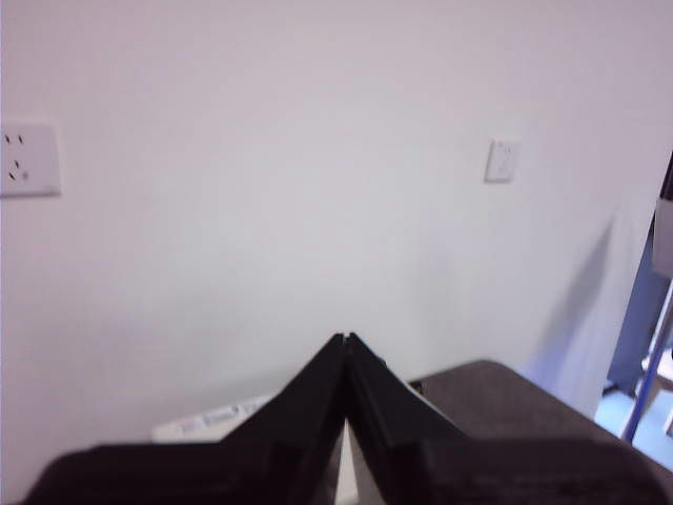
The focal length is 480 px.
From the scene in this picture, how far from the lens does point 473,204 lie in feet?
3.453

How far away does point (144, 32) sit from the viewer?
615 millimetres

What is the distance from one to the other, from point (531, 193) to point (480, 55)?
372 mm

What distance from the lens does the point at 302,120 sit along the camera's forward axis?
771 millimetres

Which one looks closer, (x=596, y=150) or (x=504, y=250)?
(x=504, y=250)

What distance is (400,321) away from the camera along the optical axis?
1.039m

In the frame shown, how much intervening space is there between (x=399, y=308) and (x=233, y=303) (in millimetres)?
377

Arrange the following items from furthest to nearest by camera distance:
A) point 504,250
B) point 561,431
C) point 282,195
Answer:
1. point 504,250
2. point 561,431
3. point 282,195

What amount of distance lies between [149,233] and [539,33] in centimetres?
88.2

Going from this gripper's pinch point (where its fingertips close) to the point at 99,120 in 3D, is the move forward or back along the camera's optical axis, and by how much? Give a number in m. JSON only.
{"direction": "forward", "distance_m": 0.492}

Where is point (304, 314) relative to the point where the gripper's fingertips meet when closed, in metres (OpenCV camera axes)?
(-0.076, 0.084, 0.769)

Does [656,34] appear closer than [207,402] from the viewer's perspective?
No

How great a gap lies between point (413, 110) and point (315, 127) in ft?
0.689

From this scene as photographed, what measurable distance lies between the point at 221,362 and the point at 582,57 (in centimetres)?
104.1

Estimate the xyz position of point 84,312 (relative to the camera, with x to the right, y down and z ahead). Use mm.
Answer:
(-367, 85, 679)

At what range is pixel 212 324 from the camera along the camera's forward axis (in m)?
0.795

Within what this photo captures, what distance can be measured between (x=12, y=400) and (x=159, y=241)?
29.4 cm

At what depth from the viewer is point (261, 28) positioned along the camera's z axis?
2.279ft

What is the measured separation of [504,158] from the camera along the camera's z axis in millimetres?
1064

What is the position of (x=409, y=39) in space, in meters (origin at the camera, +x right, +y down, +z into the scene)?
(0.114, -0.374, 0.838)

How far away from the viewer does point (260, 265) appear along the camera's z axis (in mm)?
809

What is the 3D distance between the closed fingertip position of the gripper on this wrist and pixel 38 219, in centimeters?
63.2

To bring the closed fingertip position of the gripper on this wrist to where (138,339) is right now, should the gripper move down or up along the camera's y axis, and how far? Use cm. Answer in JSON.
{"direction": "down", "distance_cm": 10.2}

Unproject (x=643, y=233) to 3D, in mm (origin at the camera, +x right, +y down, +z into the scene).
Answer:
(940, -64, 1513)

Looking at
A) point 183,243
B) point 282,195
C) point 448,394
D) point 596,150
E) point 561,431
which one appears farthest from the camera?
point 596,150

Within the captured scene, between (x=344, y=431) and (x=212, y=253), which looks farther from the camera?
(x=212, y=253)

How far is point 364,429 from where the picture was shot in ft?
0.303
